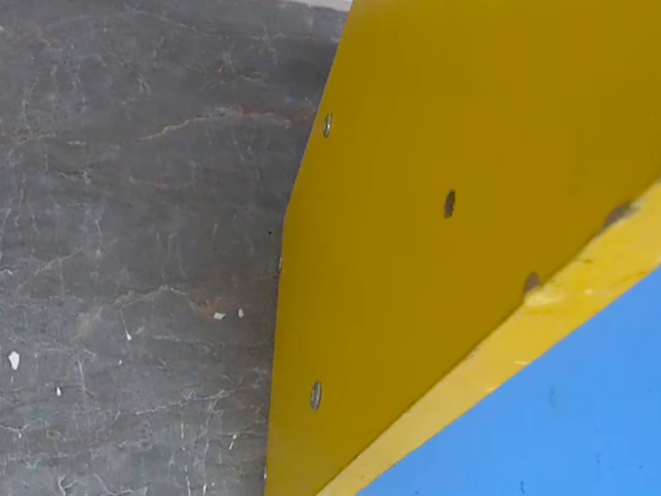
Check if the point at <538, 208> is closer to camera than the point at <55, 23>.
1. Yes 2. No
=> 1.
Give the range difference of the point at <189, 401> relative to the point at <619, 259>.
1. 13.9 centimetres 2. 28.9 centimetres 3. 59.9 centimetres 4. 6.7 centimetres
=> 2.
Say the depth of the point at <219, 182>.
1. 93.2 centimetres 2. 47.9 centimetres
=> 2.
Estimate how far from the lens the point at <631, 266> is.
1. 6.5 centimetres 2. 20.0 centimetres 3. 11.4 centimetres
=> 3.
